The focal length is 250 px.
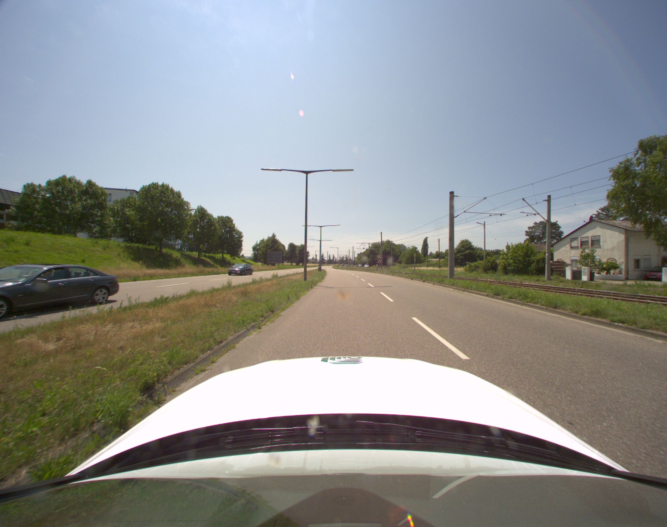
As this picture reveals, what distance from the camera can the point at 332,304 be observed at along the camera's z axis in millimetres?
9225

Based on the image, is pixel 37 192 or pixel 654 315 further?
pixel 37 192

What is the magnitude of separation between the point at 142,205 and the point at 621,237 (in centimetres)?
6017

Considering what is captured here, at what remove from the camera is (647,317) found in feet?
17.6

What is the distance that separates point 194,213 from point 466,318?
1924 inches

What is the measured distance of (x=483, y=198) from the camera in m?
20.2

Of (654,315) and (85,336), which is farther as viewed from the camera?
(654,315)

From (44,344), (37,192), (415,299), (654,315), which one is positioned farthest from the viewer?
(37,192)

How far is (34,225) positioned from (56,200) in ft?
12.0

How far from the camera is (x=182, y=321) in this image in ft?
18.0

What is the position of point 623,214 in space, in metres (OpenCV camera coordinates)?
(24.10, -3.95, 21.12)

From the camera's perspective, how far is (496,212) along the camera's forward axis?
20440 mm

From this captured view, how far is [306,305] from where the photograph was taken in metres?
8.97

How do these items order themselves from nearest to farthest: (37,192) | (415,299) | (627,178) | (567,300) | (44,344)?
1. (44,344)
2. (567,300)
3. (415,299)
4. (627,178)
5. (37,192)

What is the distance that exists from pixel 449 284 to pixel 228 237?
48967mm

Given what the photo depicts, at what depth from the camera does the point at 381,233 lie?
234 ft

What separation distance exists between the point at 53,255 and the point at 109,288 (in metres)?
20.6

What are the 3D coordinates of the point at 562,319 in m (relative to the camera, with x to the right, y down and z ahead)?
(5.65, 1.44, 6.29)

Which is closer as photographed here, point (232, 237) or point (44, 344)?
point (44, 344)

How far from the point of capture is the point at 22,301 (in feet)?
23.1

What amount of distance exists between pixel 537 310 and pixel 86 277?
47.8 ft

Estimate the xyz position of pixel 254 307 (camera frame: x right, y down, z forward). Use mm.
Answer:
(-2497, 1345, 7435)

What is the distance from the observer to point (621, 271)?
28.0 m
